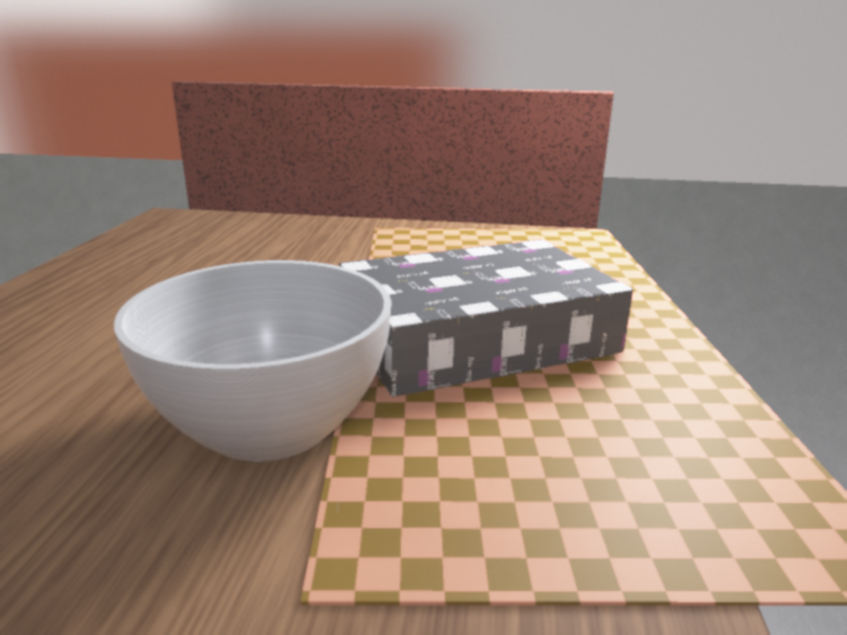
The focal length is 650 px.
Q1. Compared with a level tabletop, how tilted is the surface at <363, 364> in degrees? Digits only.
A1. 79

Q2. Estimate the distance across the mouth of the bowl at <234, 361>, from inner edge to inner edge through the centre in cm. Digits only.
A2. 16.2

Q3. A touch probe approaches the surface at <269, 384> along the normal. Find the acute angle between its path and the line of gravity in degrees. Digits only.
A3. 84

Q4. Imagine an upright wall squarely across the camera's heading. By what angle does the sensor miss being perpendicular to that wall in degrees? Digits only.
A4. 66

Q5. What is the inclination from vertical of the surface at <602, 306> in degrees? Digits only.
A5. 0

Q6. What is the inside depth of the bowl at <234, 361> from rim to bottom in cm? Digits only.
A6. 8.8

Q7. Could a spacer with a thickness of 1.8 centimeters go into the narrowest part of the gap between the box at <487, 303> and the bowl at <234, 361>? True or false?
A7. False

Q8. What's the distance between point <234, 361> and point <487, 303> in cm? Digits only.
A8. 19.7

